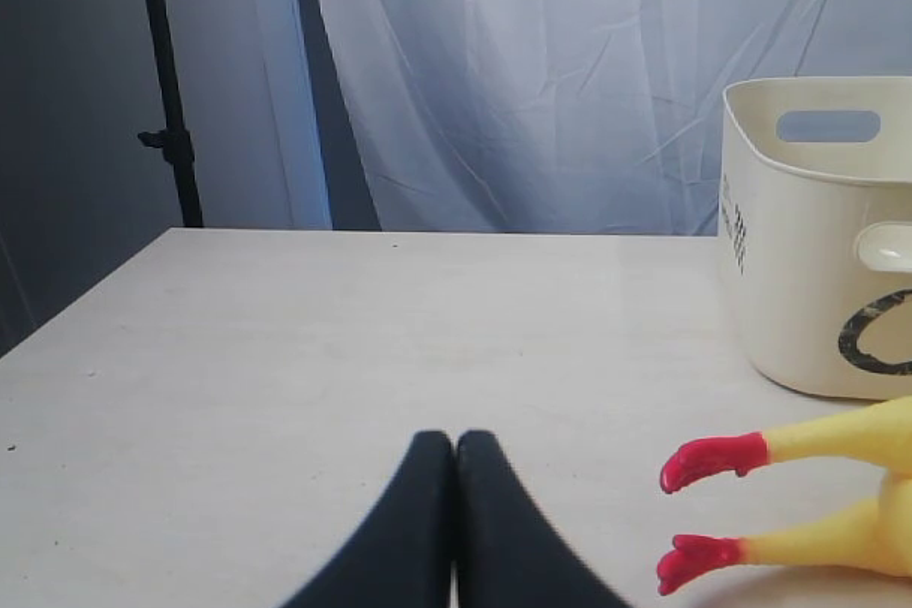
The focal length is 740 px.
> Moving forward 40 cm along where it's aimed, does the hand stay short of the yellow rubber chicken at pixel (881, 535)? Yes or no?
no
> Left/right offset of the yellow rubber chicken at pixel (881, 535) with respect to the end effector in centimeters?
right: 18.2 cm
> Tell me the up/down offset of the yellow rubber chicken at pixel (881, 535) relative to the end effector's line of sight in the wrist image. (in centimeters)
down: 13.8 cm
